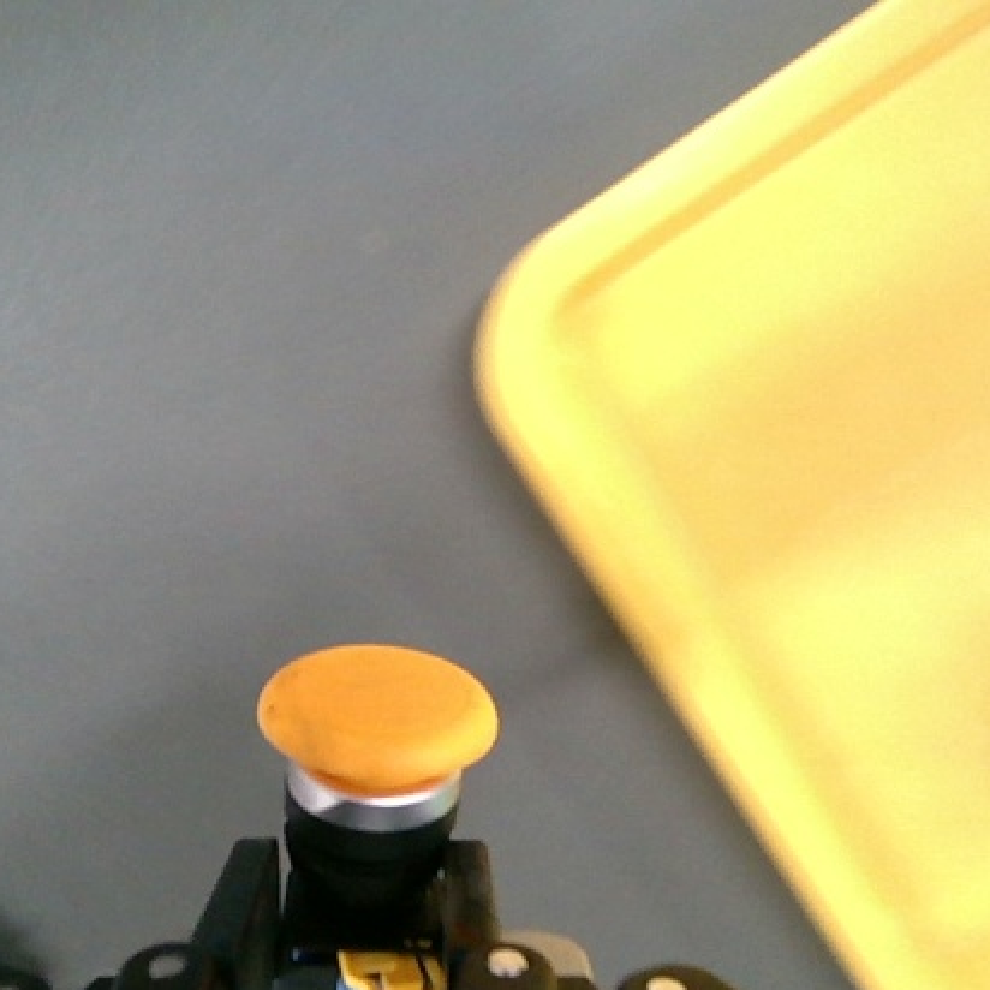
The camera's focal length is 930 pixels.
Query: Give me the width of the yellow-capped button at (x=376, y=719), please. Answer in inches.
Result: 1.5in
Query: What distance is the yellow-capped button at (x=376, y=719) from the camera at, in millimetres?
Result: 147mm
